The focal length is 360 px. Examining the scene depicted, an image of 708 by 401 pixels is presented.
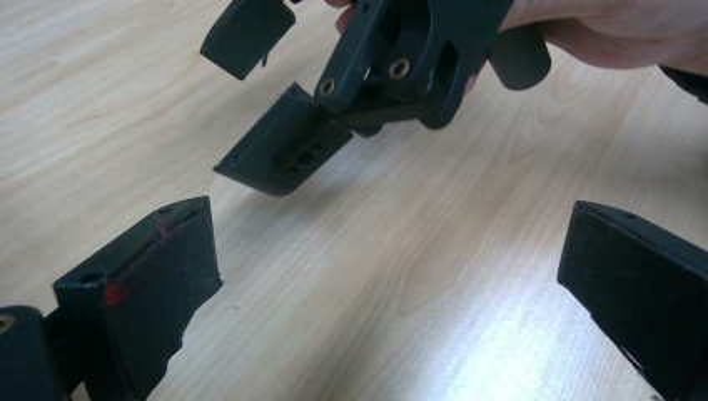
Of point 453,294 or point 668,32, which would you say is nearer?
point 668,32

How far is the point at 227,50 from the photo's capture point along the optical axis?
16.6 cm

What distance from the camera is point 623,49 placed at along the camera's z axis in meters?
0.15

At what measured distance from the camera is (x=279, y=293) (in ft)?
0.60

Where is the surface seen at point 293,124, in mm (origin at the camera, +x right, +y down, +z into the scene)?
(-18, -23, 107)

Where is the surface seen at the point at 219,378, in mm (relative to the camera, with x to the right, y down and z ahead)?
(-60, 79, 161)

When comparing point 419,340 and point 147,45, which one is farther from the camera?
point 147,45

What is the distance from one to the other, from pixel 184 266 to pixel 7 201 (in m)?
0.20

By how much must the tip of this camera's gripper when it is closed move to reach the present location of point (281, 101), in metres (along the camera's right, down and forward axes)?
(-0.031, -0.037, -0.008)

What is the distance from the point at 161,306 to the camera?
0.221ft

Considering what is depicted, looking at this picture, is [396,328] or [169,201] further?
[169,201]

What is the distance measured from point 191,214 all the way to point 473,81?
85mm

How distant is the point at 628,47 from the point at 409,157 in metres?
0.12

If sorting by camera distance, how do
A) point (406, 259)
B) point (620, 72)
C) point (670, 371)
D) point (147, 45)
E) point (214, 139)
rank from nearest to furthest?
point (670, 371), point (406, 259), point (214, 139), point (147, 45), point (620, 72)

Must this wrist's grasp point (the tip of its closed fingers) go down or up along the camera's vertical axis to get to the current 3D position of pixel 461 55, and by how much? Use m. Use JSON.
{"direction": "up", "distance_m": 0.045}

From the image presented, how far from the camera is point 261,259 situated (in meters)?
0.19

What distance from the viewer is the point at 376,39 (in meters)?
0.10

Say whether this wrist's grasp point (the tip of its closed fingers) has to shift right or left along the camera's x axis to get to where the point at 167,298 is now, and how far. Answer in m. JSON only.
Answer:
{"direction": "left", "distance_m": 0.045}

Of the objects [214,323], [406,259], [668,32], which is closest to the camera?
[668,32]

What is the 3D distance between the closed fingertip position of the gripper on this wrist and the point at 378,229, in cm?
9.2

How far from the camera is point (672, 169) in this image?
24.7cm

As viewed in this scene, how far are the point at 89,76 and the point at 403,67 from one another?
0.834 ft

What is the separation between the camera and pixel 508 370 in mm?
173

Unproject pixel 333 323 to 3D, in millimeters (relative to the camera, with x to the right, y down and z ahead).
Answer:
(-10, 60, 177)

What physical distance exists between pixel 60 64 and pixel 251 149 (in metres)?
0.23

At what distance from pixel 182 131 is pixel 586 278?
0.740ft

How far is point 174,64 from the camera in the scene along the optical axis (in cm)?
25.7
